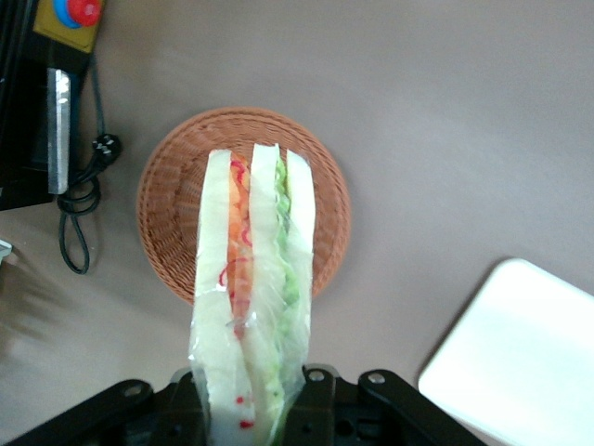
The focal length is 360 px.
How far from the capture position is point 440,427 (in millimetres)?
90

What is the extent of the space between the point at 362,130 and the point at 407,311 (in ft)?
0.925

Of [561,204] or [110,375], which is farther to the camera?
[110,375]

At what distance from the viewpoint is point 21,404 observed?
0.649m

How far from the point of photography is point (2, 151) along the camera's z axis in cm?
43.3

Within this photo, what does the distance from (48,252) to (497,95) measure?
28.29 inches

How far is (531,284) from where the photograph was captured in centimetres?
52.6

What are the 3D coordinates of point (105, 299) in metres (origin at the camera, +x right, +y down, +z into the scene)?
(-0.322, 0.119, 0.594)

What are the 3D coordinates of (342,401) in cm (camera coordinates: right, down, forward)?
(1.3, 5.1, 10.5)

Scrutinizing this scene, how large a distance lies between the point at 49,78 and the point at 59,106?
32mm

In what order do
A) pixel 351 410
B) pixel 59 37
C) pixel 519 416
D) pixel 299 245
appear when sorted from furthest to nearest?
pixel 519 416 > pixel 59 37 > pixel 299 245 > pixel 351 410

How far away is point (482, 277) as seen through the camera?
535 millimetres

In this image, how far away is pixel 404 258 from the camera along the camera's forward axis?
539mm

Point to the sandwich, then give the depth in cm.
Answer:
(248, 297), 11.7 cm

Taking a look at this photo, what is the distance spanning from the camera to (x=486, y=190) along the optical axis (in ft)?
1.671

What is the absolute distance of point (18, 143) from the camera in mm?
451

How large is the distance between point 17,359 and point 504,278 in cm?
82.0

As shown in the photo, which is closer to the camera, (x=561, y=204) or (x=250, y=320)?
(x=250, y=320)
